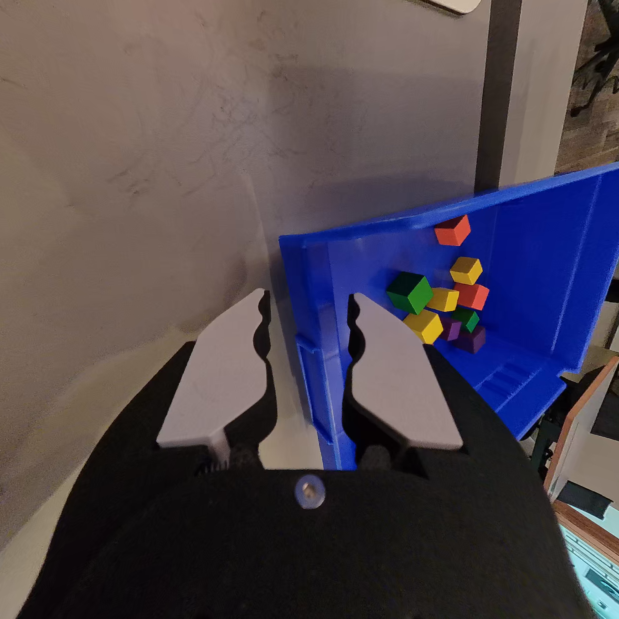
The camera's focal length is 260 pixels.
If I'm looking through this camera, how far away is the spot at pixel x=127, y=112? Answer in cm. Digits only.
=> 11.5
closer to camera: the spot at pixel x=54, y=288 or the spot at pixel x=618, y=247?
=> spot at pixel x=54, y=288
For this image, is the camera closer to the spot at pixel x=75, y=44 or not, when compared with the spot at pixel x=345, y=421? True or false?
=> False
